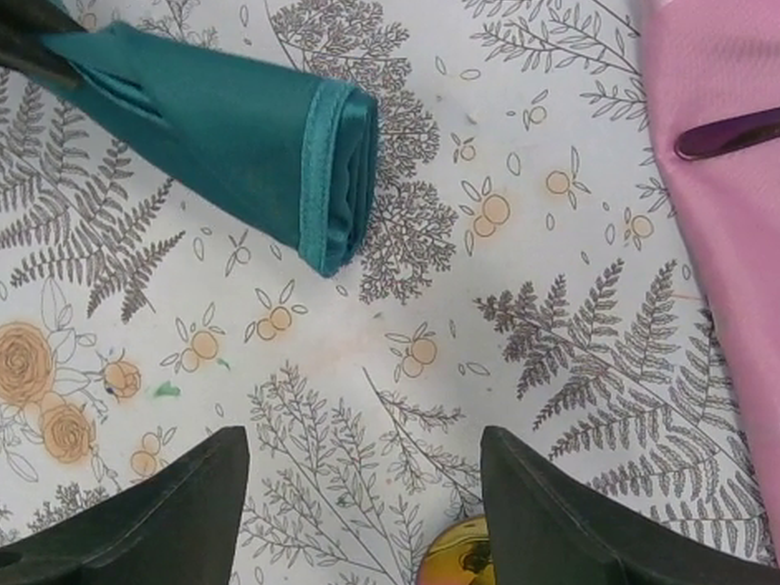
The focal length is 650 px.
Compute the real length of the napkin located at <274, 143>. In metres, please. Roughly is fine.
0.09 metres, roughly.

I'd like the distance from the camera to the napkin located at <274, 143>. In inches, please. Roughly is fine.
It's about 7 inches away.

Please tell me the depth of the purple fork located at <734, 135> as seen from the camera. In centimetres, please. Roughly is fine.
Roughly 22 centimetres from the viewpoint.

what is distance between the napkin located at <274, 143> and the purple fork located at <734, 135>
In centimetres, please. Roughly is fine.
roughly 16 centimetres

